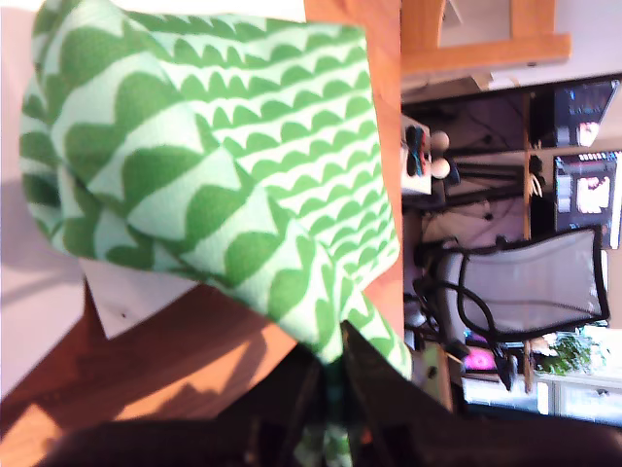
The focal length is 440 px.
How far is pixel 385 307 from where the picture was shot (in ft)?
1.454

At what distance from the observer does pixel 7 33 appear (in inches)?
5.29

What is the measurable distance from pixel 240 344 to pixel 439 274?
2.021m

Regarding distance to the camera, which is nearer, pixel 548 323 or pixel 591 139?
pixel 548 323

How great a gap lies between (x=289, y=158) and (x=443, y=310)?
2.072 metres

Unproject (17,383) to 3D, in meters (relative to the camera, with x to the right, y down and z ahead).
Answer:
(-0.094, 0.046, 0.139)

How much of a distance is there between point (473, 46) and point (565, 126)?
2.815m

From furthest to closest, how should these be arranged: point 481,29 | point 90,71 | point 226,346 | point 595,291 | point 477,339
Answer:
point 477,339
point 595,291
point 481,29
point 226,346
point 90,71

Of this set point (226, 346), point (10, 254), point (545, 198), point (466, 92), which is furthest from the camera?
point (545, 198)

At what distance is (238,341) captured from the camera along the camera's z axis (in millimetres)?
237

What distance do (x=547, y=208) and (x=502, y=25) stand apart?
278.9cm

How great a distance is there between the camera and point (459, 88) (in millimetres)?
1121

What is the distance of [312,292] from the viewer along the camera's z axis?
0.359 feet

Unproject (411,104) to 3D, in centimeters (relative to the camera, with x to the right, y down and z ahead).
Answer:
(26.1, -37.3, 122.3)

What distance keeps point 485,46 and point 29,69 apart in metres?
0.539

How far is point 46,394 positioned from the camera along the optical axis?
14.7cm

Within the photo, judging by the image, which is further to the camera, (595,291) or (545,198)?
(545,198)

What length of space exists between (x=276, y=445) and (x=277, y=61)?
19.3 cm

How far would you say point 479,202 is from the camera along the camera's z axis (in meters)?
3.259

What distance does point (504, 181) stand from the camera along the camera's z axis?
3.140m

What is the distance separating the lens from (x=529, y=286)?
2102 mm

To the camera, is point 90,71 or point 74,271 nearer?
point 90,71

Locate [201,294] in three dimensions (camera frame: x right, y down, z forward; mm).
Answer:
(-56, 27, 213)
